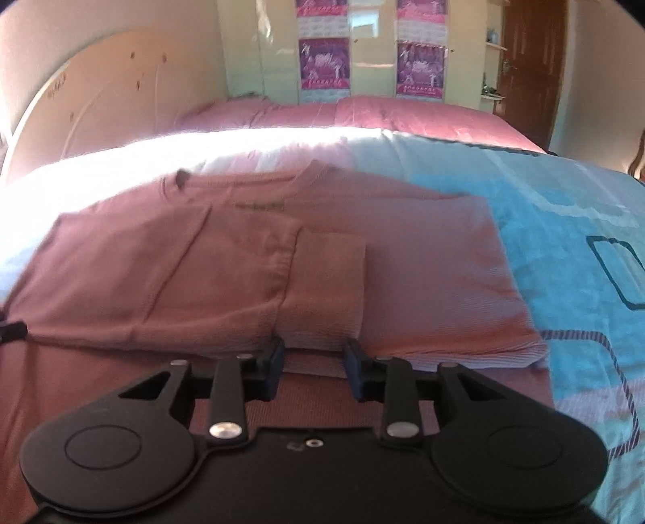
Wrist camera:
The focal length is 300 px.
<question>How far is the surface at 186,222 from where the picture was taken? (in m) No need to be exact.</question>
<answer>About 0.28 m.</answer>
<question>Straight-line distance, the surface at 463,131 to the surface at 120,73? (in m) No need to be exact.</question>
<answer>About 1.56 m.</answer>
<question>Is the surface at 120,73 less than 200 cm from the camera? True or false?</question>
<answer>True.</answer>
